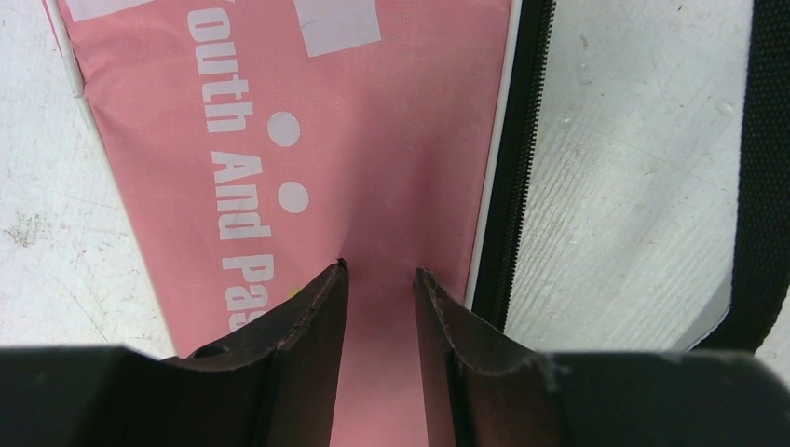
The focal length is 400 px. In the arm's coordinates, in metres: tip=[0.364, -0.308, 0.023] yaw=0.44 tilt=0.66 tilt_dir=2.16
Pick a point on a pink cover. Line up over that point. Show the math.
Pink cover: at (297, 148)
Going straight down, the gripper lands at: (379, 273)
Offset right in the picture ≈ -0.028 m
Offset up in the picture ≈ 0.045 m
Picture right, in the arm's axes = (cos(yaw), sin(yaw)) = (cos(0.44), sin(0.44)) = (0.905, 0.426)
Picture up, in the arm's axes = (-sin(yaw), cos(yaw)) = (-0.426, 0.905)
Move = offset right · picture right + offset up · picture up = -0.028 · (0.905, 0.426) + 0.045 · (-0.426, 0.905) = (-0.045, 0.029) m
New position = tip + move = (0.364, -0.308) + (-0.045, 0.029) = (0.319, -0.279) m
Length of the move = √((-0.045)² + 0.029²) = 0.054 m
Lined up to begin with (within 0.02 m)? 0.054 ≥ 0.02, so no
